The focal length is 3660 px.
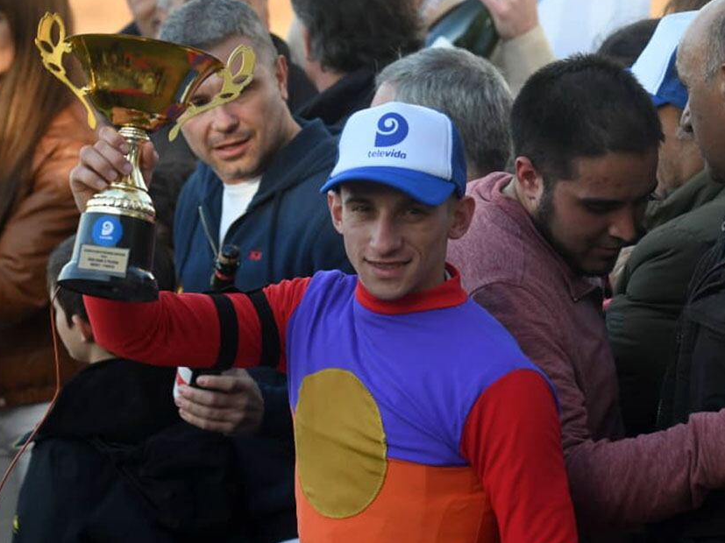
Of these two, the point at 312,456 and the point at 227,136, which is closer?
the point at 312,456

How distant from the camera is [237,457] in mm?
8028

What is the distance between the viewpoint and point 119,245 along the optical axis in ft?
19.8

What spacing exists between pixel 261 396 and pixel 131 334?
1163mm

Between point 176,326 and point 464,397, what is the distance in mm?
571

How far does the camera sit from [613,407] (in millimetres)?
6880

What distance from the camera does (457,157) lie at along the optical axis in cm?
642

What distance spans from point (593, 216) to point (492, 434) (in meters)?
0.90

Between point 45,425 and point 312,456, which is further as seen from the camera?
point 45,425

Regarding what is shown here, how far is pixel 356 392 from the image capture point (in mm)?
6262

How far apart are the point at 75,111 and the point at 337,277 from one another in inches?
155

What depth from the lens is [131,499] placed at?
7.91m

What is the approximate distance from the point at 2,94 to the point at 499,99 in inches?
102

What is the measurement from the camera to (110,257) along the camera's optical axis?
6.02 metres

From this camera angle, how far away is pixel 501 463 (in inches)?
233

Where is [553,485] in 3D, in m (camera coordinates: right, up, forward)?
(0.31, -0.35, 5.96)

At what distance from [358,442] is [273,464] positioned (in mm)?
1813

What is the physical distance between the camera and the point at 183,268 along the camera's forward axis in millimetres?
8809

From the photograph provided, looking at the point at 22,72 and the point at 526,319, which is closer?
the point at 526,319

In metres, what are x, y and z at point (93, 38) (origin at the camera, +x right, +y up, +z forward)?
(-0.45, 0.39, 6.15)

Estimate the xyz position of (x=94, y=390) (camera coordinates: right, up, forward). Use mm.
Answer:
(-591, -261, 8056)

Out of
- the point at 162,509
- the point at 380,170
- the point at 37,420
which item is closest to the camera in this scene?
the point at 380,170

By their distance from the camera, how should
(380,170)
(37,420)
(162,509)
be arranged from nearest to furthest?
(380,170) < (162,509) < (37,420)
